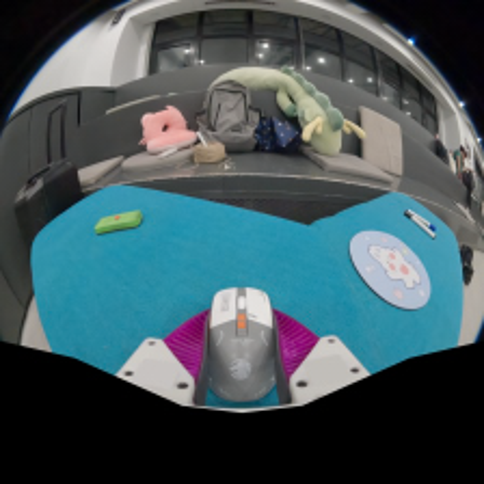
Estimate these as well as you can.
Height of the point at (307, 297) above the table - 0 mm.
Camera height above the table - 185 mm.
